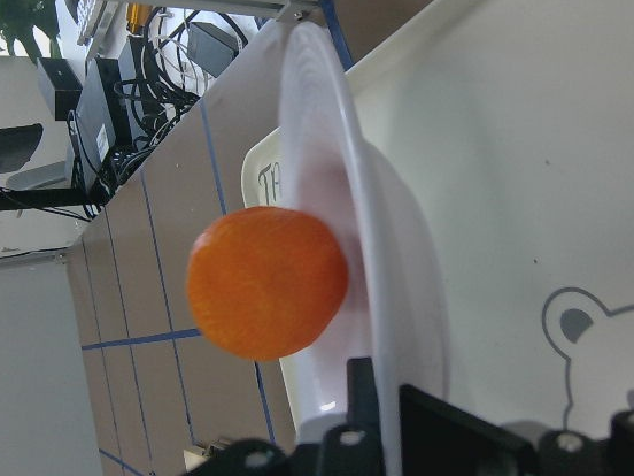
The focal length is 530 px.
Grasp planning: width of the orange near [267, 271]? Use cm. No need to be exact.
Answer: ~7cm
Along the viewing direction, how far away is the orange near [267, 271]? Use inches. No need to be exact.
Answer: ~8in
